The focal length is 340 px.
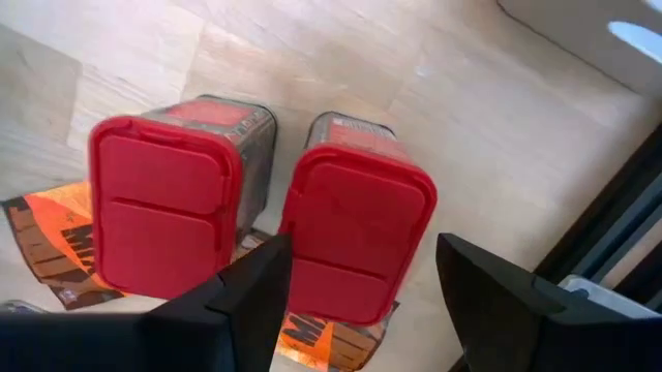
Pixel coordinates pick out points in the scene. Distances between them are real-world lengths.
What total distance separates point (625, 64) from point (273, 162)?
0.184 meters

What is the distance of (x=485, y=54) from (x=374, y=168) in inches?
4.17

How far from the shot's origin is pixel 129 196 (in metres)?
0.106

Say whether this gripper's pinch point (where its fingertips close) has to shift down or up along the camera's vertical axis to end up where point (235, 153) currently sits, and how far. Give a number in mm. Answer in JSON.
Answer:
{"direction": "up", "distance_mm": 29}

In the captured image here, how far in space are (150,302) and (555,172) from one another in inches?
10.39

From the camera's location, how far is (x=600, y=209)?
0.186 meters

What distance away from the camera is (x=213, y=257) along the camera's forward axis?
0.377 ft

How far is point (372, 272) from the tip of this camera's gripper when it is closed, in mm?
13

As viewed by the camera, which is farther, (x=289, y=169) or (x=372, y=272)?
(x=289, y=169)

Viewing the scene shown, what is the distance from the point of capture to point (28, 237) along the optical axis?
19.4 centimetres

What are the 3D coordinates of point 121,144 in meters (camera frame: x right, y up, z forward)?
(-0.064, 0.013, 0.100)

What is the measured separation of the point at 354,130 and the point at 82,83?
0.146 meters

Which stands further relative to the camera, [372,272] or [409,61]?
[409,61]

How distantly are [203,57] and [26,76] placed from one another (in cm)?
9.4

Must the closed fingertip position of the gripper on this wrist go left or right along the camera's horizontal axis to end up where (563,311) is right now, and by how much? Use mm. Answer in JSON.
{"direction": "right", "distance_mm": 30}

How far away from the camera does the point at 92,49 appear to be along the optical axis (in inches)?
6.54

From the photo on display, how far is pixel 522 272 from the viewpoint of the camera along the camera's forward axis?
76mm

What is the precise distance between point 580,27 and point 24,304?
1.203 feet

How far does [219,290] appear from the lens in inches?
2.61

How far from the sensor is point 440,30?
0.528 ft

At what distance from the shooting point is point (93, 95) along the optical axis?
0.174 metres

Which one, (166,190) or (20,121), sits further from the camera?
(20,121)

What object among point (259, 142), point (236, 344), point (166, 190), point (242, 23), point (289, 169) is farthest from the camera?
point (289, 169)

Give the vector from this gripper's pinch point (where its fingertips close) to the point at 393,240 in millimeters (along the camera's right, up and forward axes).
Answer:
(10, 1, 2)

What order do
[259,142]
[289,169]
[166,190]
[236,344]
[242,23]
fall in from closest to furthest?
[236,344] → [166,190] → [259,142] → [242,23] → [289,169]

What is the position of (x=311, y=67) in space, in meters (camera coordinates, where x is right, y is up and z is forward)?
(-0.011, 0.060, 0.168)

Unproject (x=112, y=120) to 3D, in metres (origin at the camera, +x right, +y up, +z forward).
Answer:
(-0.068, 0.020, 0.101)
